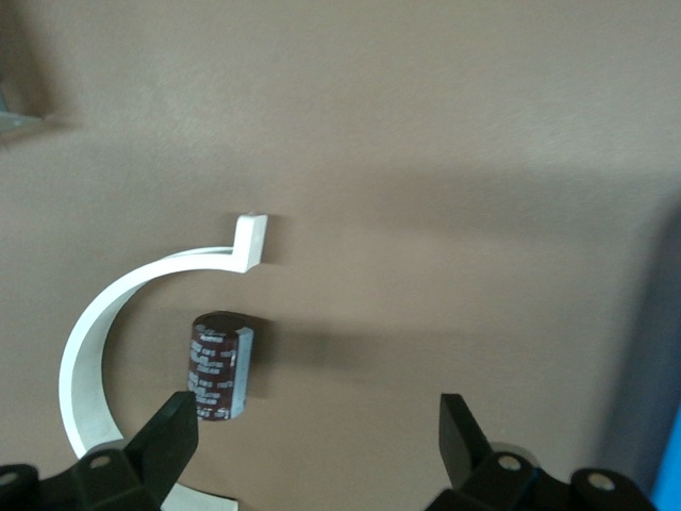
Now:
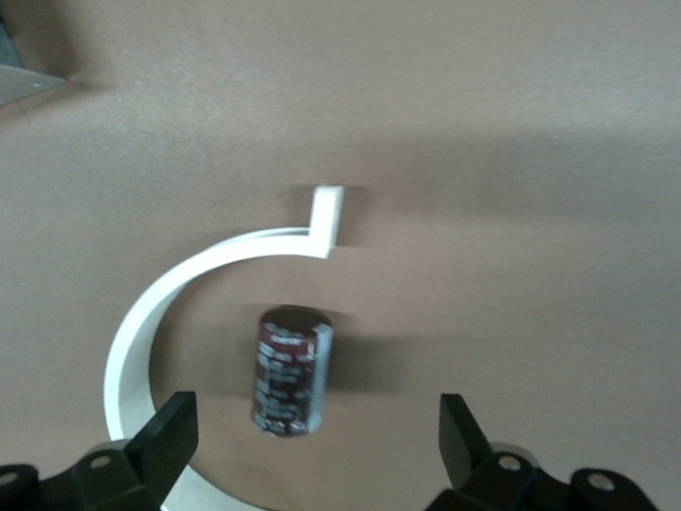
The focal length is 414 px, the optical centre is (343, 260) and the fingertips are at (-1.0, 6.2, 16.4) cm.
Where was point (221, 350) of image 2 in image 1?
[164, 347]
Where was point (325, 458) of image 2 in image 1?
[250, 443]
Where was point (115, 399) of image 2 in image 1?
[68, 389]
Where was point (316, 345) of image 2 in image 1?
[238, 344]
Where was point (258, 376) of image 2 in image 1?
[190, 369]
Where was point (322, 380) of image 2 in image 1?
[244, 373]
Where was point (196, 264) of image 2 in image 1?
[142, 274]
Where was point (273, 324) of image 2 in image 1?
[203, 325]
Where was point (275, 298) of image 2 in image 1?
[210, 304]
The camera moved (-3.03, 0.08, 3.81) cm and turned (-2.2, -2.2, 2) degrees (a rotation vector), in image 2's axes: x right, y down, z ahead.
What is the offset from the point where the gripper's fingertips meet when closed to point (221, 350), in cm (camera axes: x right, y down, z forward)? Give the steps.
Same point in image 1: (164, 347)
Lens distortion: small
With the camera's turn undone = (164, 347) rotated by (2.2, 2.2, -2) degrees = (187, 335)
Shift in x = 187 - 221 = -34 px
Pixels from centre = 187 - 343 = -156 px
Depth = (focal length · move right - pixels from centre · move ahead) / shift = (414 · (-3.03) - (-156) · 3.81) / (-34) = (-1254.42 - (-594.36)) / (-34) = -660.06 / (-34) = 19.4 cm
Right of the camera = (x - centre x) · depth / focal length = (221 - 343) · 19.4 / 414 = -5.7 cm
Down from the camera = (y - centre y) · depth / focal length = (350 - 260) · 19.4 / 414 = 4.2 cm
From the fingertips = (right, down, depth) - fingertips = (-5.7, 4.2, 19.4) - (-1.0, 6.2, 16.4) = (-4.7, -2.0, 3.0) cm
Between the fingers? no
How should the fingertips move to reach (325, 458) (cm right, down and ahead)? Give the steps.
Same point in image 1: (250, 443)
Lens distortion: small
With the camera's turn undone = (250, 443) rotated by (2.2, 2.2, -2) degrees = (274, 426)
Shift in x = 274 - 325 = -51 px
Pixels from centre = 274 - 343 = -69 px
Depth = (focal length · move right - pixels from centre · move ahead) / shift = (414 · (-3.03) - (-69) · 3.81) / (-51) = (-1254.42 - (-262.89)) / (-51) = -991.53 / (-51) = 19.4 cm
Right of the camera = (x - centre x) · depth / focal length = (325 - 343) · 19.4 / 414 = -0.8 cm
Down from the camera = (y - centre y) · depth / focal length = (458 - 260) · 19.4 / 414 = 9.3 cm
From the fingertips = (right, down, depth) - fingertips = (-0.8, 9.3, 19.4) - (-1.0, 6.2, 16.4) = (0.2, 3.1, 3.0) cm
Between the fingers? no
